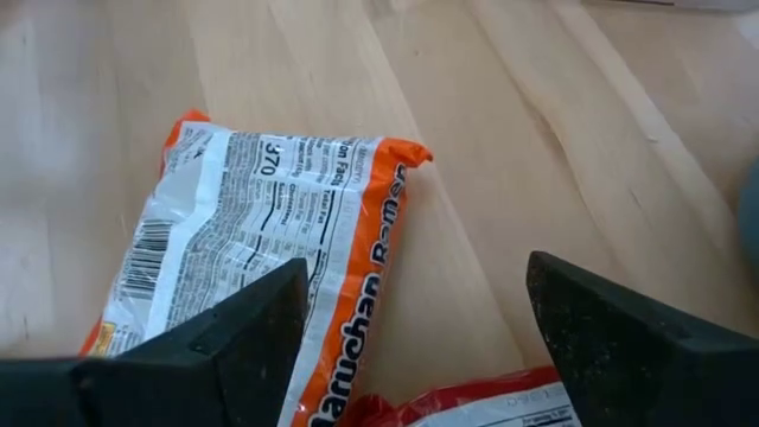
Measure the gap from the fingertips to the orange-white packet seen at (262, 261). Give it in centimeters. approximately 5.6 cm
